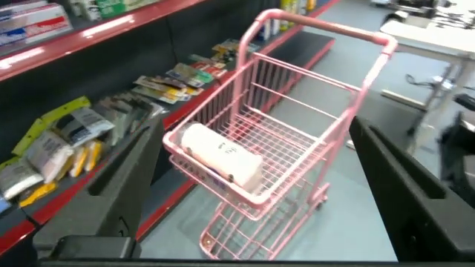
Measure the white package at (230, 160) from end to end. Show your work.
Real span ≈ 21.4 cm
Edge pixels: (182, 132), (260, 177)
Span in pixels = √((260 - 182)² + (177 - 132)²) = 90 px
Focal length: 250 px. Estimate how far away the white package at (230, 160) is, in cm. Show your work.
Depth = focal length · real span / span in pixels = 250 · 21.4 / 90 = 59.4 cm
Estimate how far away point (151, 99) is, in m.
1.065
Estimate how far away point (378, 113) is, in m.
1.671
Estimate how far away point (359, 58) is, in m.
2.229
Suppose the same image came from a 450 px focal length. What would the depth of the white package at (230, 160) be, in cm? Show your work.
Depth = focal length · real span / span in pixels = 450 · 21.4 / 90 = 107.0 cm
